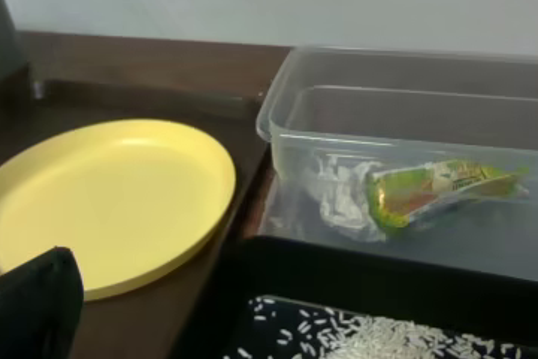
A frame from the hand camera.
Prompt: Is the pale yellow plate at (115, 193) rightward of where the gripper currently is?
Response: no

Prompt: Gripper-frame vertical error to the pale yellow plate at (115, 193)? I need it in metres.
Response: 0.14 metres down

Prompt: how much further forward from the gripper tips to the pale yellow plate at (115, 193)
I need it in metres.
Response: about 0.23 metres

